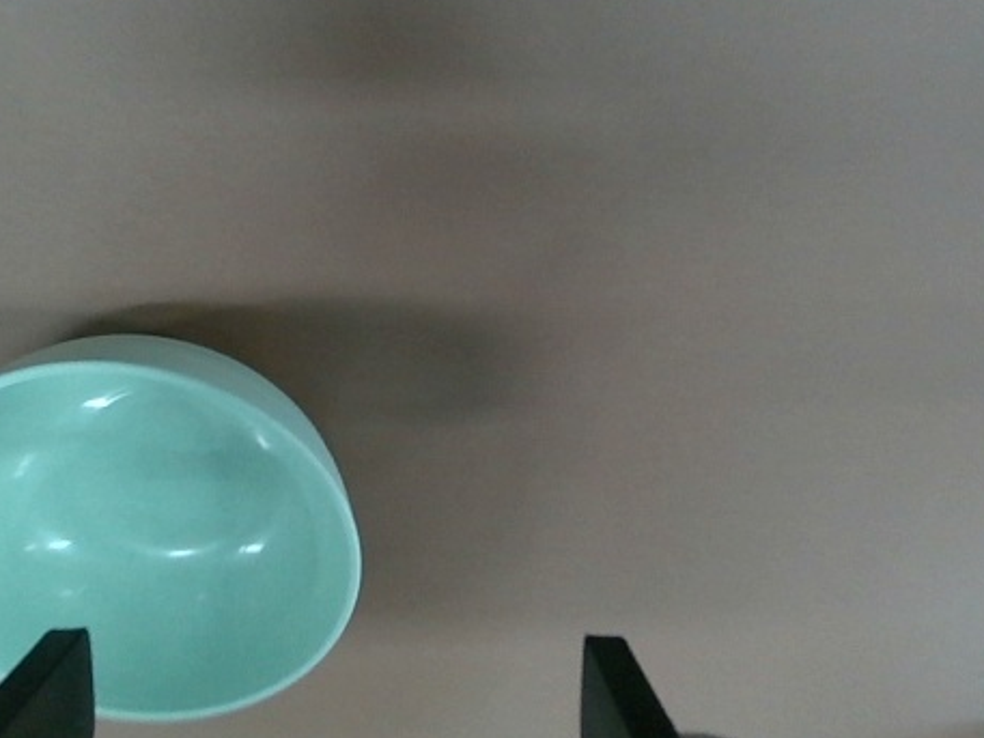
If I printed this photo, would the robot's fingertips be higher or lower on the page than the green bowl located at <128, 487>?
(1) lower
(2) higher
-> (1)
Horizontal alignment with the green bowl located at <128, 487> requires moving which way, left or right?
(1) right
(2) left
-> (2)
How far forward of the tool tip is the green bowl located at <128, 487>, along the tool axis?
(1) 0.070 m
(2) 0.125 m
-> (2)
